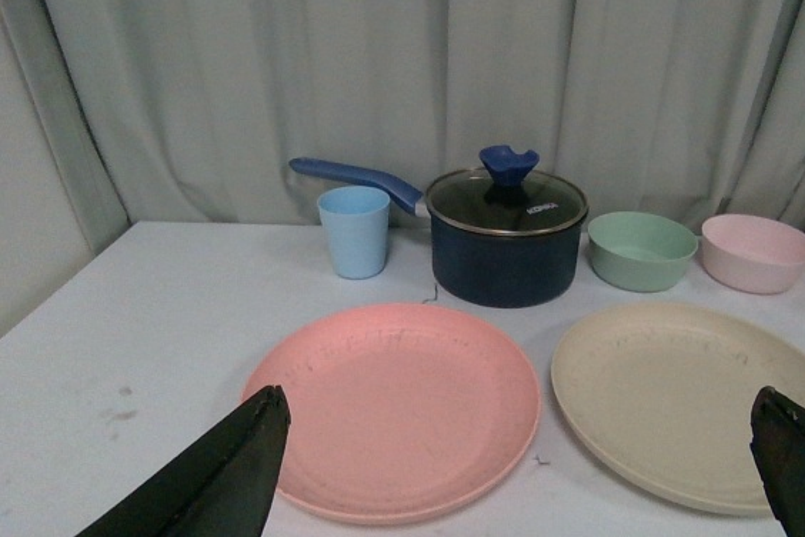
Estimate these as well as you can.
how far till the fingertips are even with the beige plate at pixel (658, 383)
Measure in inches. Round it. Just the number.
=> 11
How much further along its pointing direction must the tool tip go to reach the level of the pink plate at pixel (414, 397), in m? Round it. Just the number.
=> 0.27
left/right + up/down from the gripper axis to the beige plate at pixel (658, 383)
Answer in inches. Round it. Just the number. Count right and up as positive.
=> (6, -10)
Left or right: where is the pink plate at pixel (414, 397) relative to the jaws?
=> left
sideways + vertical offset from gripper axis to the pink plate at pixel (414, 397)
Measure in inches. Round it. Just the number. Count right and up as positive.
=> (-2, -10)
